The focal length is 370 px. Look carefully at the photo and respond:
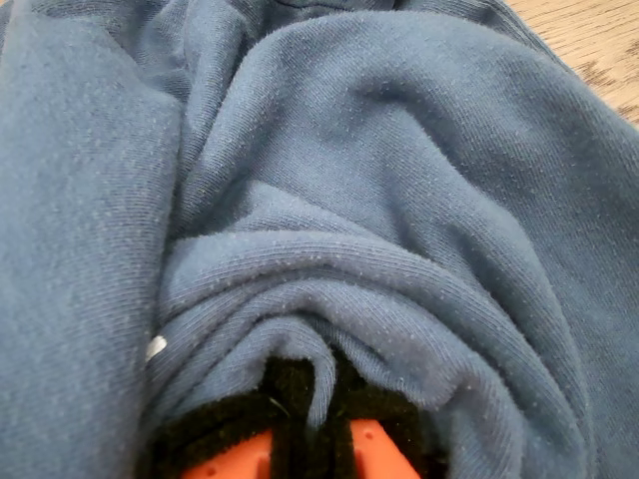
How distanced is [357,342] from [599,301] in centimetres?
6.5

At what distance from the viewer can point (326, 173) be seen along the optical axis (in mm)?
96

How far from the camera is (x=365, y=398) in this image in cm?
8.4

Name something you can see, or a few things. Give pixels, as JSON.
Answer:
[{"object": "T-shirt", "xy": [400, 150]}]

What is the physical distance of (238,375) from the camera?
0.271ft

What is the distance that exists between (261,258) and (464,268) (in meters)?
0.05

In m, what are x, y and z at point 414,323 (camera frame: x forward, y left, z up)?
(0.081, -0.023, -0.013)

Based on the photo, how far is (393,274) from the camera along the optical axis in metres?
0.08

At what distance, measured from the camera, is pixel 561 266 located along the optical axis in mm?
98

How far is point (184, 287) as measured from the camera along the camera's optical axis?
79 millimetres

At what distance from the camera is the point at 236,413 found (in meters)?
0.08

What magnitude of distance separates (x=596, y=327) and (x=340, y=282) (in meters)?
0.07

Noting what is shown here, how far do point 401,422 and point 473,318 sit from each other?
0.03 meters

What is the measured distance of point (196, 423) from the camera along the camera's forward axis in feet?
0.26

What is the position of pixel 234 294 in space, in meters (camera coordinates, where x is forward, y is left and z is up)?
(0.082, 0.016, -0.007)
